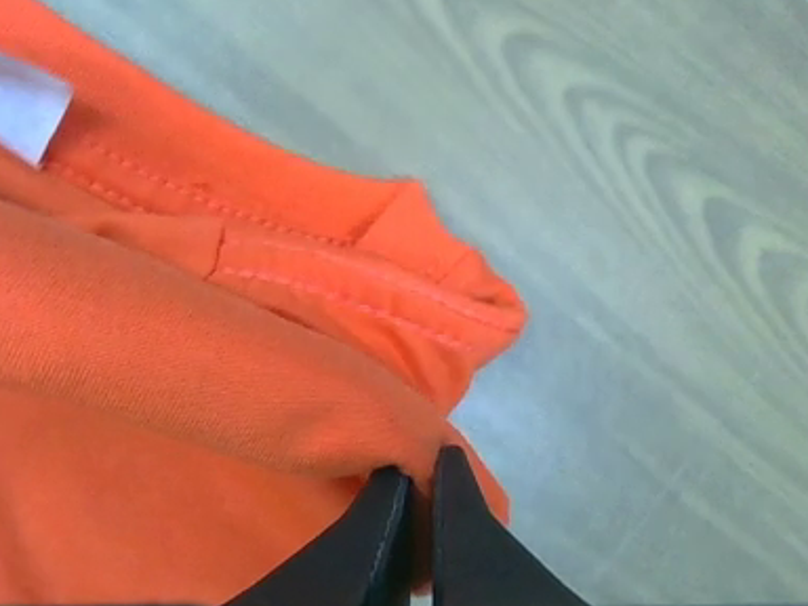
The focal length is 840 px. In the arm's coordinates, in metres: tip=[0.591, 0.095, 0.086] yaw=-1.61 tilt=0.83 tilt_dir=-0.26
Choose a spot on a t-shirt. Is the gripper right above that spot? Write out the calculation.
T-shirt: pixel (76, 329)
Going straight down, the gripper lands at: (382, 418)
Error right in the picture ≈ -0.063 m
Error up in the picture ≈ 0.026 m
Picture right, in the arm's axes = (cos(yaw), sin(yaw)) = (cos(-1.61), sin(-1.61)) = (-0.039, -0.999)
Picture up, in the arm's axes = (-sin(yaw), cos(yaw)) = (0.999, -0.039)
Move = error right × picture right + error up × picture up = -0.063 × (-0.039, -0.999) + 0.026 × (0.999, -0.039) = (0.028, 0.062) m
New position = tip + move = (0.591, 0.095) + (0.028, 0.062) = (0.619, 0.157) m
Distance to move = √(0.028² + 0.062²) = 0.068 m
Lined up (within 0.02 m)? 0.068 ≥ 0.02, so no
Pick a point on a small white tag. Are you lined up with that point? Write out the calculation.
Small white tag: pixel (5, 97)
Going straight down, the gripper lands at: (382, 418)
Error right in the picture ≈ -0.081 m
Error up in the picture ≈ 0.074 m
Picture right, in the arm's axes = (cos(yaw), sin(yaw)) = (cos(-1.61), sin(-1.61)) = (-0.039, -0.999)
Picture up, in the arm's axes = (-sin(yaw), cos(yaw)) = (0.999, -0.039)
Move = error right × picture right + error up × picture up = -0.081 × (-0.039, -0.999) + 0.074 × (0.999, -0.039) = (0.077, 0.078) m
New position = tip + move = (0.591, 0.095) + (0.077, 0.078) = (0.668, 0.173) m
Distance to move = √(0.077² + 0.078²) = 0.110 m
Lined up (within 0.02 m)? 0.110 ≥ 0.02, so no
